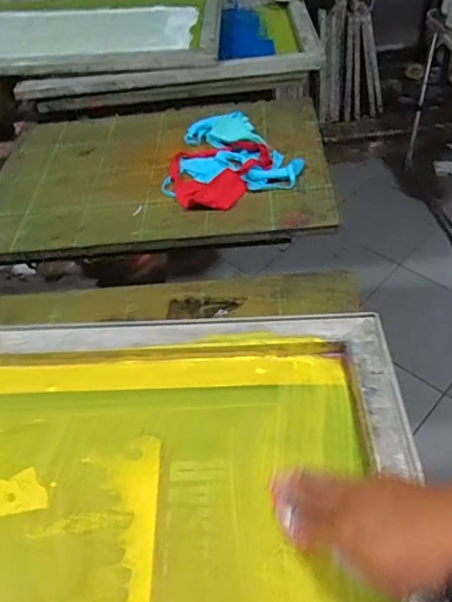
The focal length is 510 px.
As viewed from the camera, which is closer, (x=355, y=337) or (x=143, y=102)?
(x=355, y=337)

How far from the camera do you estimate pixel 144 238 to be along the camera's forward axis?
2.497 feet

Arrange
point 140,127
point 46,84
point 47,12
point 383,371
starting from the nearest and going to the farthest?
1. point 383,371
2. point 140,127
3. point 46,84
4. point 47,12

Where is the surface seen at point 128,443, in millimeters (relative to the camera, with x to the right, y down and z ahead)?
(-96, 140, 510)

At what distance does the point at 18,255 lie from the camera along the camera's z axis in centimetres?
78.9

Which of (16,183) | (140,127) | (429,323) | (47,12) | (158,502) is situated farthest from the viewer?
(429,323)

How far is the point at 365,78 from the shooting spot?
7.419ft

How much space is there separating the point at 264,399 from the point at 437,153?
202.0 centimetres

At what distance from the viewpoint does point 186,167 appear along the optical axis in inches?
34.01

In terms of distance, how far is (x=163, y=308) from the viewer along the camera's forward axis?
66.8 centimetres

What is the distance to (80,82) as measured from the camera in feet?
3.580

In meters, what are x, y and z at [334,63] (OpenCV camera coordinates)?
(0.468, -1.025, 2.148)

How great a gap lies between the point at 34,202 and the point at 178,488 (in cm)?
57.5

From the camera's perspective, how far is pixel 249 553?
44.1 cm

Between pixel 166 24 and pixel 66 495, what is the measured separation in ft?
3.893

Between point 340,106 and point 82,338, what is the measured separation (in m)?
2.046

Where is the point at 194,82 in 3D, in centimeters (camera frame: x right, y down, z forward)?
(-6.8, -47.0, 108.0)

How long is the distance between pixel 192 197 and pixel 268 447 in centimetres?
42.9

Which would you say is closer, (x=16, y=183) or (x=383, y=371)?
(x=383, y=371)

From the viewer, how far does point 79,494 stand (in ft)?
1.576

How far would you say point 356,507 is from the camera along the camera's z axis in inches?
15.53

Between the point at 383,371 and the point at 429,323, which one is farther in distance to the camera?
the point at 429,323

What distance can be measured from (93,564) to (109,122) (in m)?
0.795
